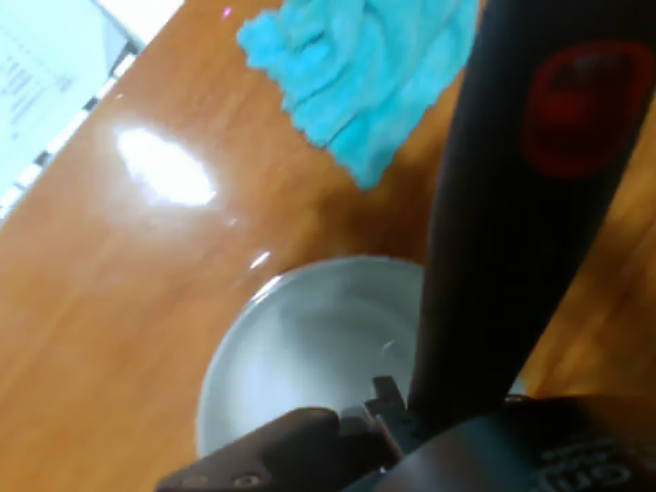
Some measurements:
Could you estimate how far point (325, 198) is from the camera? Give it in m. Tell me briefly.
0.401 metres.

Distance of point (115, 47) from the lens? Give it in m. Tell me briefly.
Around 0.386 metres.

From this vantage point, how far off is point (417, 79)? Give it in m. Tell me briefly.
Point (417, 79) sits about 0.375 metres away.

Depth-wise, point (167, 319) or point (350, 265): which comes first? Tell me briefly.
Point (350, 265) is in front.

what is distance between point (325, 198) and point (167, 319)
Give it in m. Tell me briefly.
approx 0.140 metres

Estimate how far from the lens point (161, 368) is. Give it in m. Tell me briefly.
Roughly 0.437 metres from the viewpoint.

